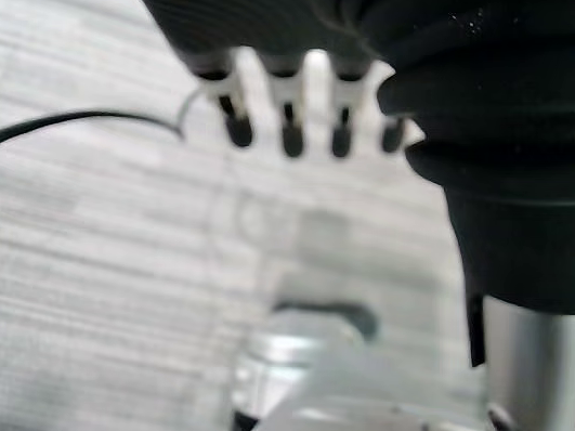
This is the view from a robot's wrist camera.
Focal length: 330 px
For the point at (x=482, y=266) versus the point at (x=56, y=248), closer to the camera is the point at (x=482, y=266).
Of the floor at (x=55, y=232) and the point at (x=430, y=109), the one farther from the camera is the floor at (x=55, y=232).
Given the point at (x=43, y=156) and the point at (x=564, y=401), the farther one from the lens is the point at (x=43, y=156).
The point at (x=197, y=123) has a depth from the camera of 61 cm.
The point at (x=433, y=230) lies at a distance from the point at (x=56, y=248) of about 65 cm.
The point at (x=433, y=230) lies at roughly 61 cm from the camera.
